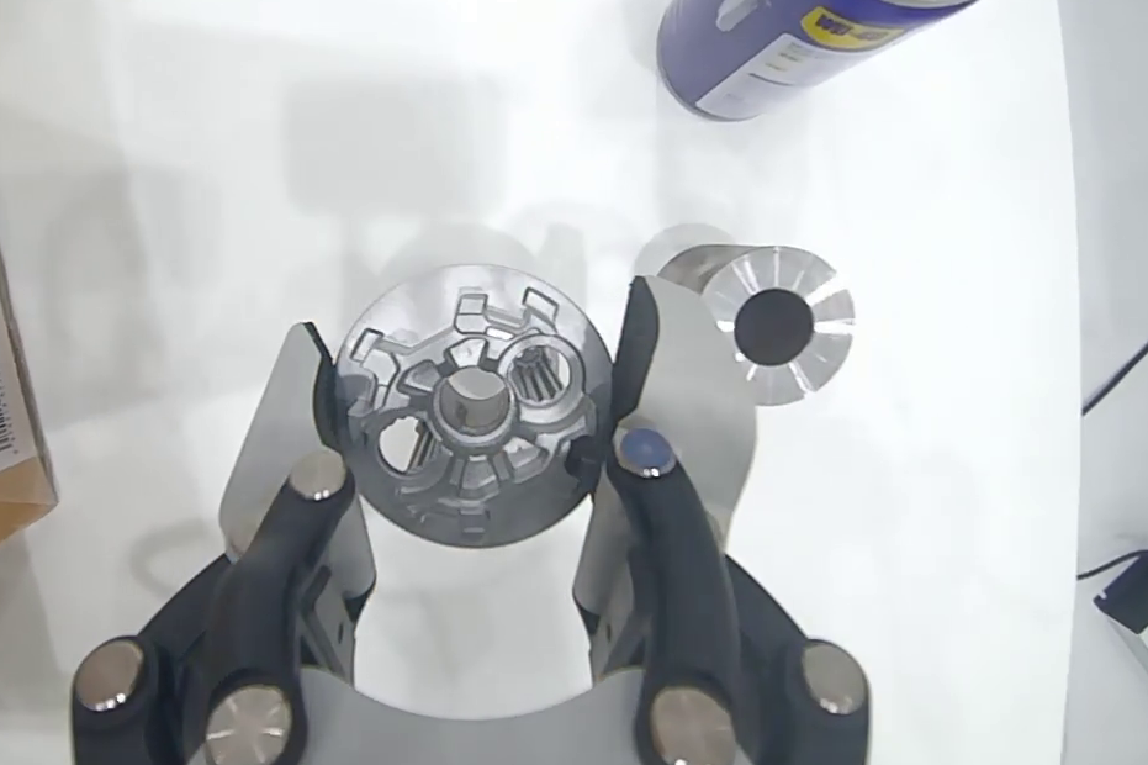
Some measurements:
From which side should air be blown at the silvery metal disc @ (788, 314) to move it away from the photo's middle, right or left?
A: left
B: right
Answer: A
After img = np.flipud(img), which side of the silvery metal disc is the metal hub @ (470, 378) on, left or right?
A: right
B: left
Answer: B
